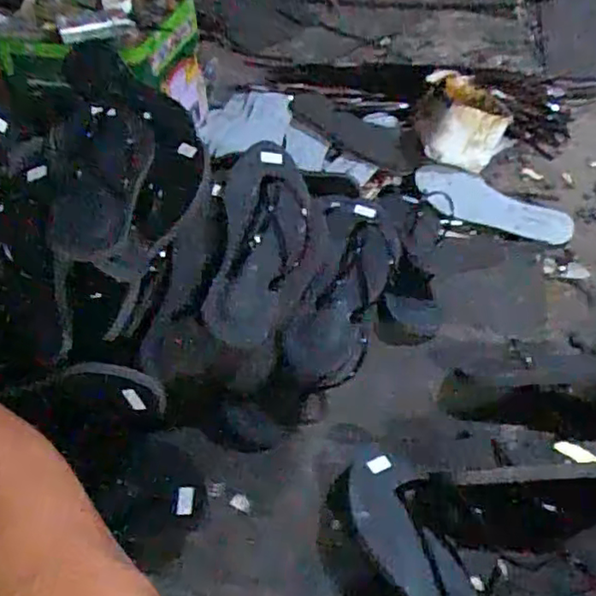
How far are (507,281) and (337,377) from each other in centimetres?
30.0

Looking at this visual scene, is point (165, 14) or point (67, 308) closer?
point (67, 308)

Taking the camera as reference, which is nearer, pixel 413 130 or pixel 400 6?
pixel 413 130

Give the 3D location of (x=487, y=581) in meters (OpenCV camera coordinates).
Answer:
(0.160, 0.238, 0.533)

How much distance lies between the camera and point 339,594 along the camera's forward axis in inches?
21.86

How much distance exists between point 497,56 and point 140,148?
0.906 metres

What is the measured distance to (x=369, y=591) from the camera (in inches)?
21.64

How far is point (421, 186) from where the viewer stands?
920 mm

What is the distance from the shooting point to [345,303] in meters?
0.667

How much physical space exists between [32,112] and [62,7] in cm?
17.2

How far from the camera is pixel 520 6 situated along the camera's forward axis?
136.7 cm

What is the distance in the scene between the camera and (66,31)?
0.862 meters

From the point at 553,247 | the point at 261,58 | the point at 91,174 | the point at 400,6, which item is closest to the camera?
the point at 91,174

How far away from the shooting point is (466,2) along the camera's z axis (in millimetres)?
1412

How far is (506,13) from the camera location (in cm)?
138.4

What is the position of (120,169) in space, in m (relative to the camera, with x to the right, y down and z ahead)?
(-0.201, -0.145, 0.700)

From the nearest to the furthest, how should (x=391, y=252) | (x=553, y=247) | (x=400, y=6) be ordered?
1. (x=391, y=252)
2. (x=553, y=247)
3. (x=400, y=6)

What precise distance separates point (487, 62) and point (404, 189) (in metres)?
0.565

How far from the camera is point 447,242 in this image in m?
0.863

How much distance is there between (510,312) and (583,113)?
1.700 feet

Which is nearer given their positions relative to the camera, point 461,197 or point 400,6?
point 461,197

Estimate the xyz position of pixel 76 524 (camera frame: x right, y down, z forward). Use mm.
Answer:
(-121, 123, 343)

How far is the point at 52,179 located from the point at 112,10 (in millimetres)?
403
